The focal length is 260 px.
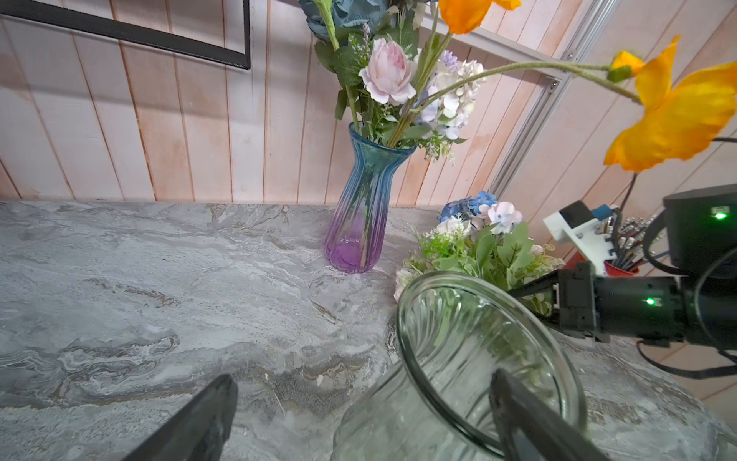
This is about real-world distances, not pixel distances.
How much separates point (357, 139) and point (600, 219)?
301 mm

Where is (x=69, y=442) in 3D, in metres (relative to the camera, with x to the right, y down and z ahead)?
(-0.252, 0.166, 0.221)

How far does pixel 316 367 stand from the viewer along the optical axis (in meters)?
0.317

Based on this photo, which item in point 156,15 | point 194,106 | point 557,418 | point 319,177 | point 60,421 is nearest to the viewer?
point 557,418

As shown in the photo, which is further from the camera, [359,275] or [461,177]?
[461,177]

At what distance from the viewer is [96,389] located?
0.825ft

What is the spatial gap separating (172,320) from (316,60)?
45.5cm

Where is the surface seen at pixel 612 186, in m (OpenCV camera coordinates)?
(0.551, -0.102, 0.567)

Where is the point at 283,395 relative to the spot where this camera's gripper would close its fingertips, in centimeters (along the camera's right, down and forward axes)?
(-8.7, 11.4, 19.0)

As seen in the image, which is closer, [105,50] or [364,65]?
[364,65]

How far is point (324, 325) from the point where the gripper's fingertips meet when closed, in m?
0.280

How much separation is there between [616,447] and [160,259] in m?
0.666

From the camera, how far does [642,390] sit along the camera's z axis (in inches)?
16.24

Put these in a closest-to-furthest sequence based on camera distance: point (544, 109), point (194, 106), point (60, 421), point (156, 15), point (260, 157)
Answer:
point (60, 421) < point (156, 15) < point (194, 106) < point (260, 157) < point (544, 109)

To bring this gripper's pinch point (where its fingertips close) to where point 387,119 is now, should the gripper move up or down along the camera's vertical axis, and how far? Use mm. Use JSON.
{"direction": "up", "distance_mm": 179}

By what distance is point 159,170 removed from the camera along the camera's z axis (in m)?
0.481

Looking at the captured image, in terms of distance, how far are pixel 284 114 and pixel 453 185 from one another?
49.1 centimetres

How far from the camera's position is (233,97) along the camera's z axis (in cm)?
46.0

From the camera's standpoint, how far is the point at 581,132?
0.609 meters

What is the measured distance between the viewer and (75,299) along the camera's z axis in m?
0.313

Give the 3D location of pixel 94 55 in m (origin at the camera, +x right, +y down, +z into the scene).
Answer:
(-0.388, -0.246, 0.374)

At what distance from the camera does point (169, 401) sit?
0.258 metres

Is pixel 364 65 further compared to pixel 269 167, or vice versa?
pixel 269 167

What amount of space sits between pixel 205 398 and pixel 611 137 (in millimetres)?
805

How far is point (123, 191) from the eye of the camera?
0.479 metres

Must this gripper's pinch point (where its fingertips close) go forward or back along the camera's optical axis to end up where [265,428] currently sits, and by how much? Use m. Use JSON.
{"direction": "forward", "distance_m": 0.164}

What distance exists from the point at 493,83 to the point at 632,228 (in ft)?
1.314
